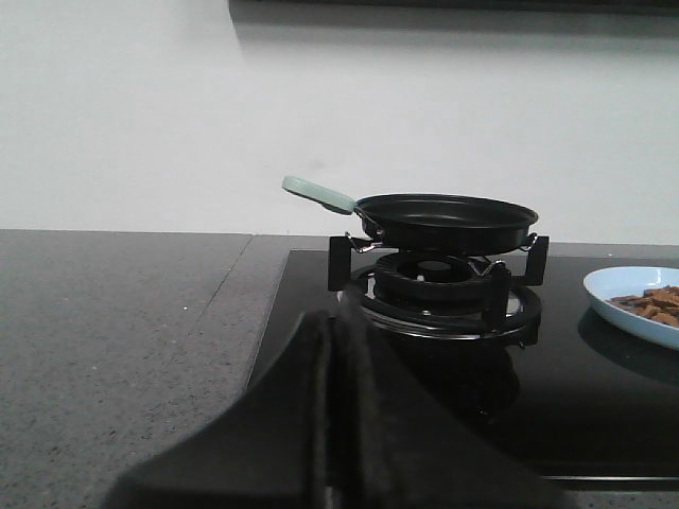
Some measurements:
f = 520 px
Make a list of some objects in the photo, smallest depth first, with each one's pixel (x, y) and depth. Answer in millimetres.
1. brown food piece: [648, 312]; 436 mm
2. brown food piece: [645, 301]; 460 mm
3. light blue plate: [601, 285]; 509 mm
4. black frying pan: [465, 222]; 522 mm

